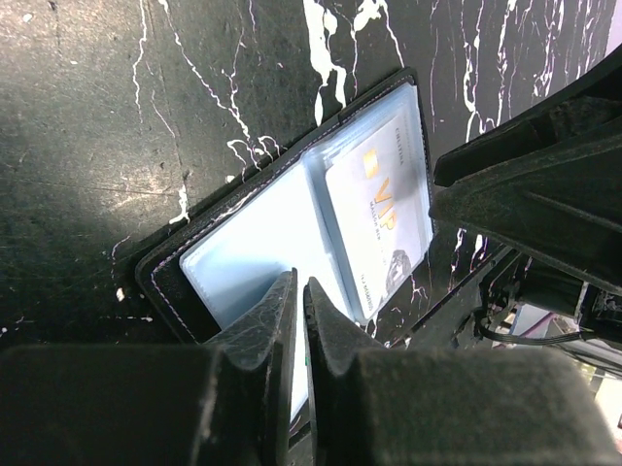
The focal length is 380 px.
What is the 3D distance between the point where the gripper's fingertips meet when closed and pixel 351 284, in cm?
3.8

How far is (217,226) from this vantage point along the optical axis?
0.126 meters

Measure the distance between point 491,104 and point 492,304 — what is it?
191mm

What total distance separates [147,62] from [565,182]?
0.147 metres

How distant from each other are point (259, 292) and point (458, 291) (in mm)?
229

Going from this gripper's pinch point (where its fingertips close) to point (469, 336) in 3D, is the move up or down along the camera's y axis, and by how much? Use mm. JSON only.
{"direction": "down", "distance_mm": 77}

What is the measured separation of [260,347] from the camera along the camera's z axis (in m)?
0.079

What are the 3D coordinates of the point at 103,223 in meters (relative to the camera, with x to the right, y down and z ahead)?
(-0.056, -0.003, 0.105)

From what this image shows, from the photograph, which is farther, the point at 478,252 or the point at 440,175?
the point at 478,252

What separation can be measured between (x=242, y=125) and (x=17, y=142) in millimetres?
64

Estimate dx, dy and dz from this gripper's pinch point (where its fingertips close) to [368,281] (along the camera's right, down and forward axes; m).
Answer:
(0.033, 0.003, 0.035)

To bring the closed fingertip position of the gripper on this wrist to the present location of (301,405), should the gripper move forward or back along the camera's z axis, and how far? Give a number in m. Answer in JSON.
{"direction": "forward", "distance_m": 0.038}

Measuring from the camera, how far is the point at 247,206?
0.435ft

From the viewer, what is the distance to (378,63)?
0.565 ft

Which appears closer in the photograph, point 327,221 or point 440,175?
point 327,221

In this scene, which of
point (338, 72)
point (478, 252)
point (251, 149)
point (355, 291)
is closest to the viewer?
point (251, 149)

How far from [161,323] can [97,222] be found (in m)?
0.040

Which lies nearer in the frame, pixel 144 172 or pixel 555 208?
pixel 144 172

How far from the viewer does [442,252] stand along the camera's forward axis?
270 mm

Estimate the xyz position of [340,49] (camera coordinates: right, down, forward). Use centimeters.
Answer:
(1.5, -7.5, 15.3)

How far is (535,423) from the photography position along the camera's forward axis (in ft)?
0.098

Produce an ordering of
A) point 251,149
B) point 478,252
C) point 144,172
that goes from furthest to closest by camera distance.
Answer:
1. point 478,252
2. point 251,149
3. point 144,172

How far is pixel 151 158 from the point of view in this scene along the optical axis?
0.110m

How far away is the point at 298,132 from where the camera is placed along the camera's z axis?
14.8 centimetres

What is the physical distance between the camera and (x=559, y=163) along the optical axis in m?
0.136

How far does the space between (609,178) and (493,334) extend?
26.7cm

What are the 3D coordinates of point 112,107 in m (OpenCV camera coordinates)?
(-0.051, -0.034, 0.100)
